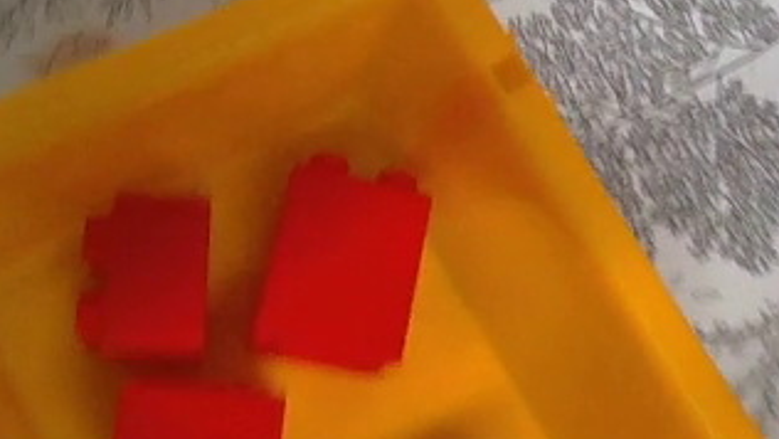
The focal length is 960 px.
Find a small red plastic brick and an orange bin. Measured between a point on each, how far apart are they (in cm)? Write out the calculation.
Small red plastic brick: at (348, 237), depth ≈ 20.8 cm
Orange bin: at (558, 393), depth ≈ 22.1 cm
Offset across the image ≈ 5.9 cm
Depth offset = 22.1 - 20.8 = 1.3 cm
Distance = √(offset across the image² + depth offset²) = √(5.9² + 1.3²) = 6.0 cm
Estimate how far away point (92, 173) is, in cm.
18.2
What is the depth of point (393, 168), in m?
0.240
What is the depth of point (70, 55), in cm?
23.3
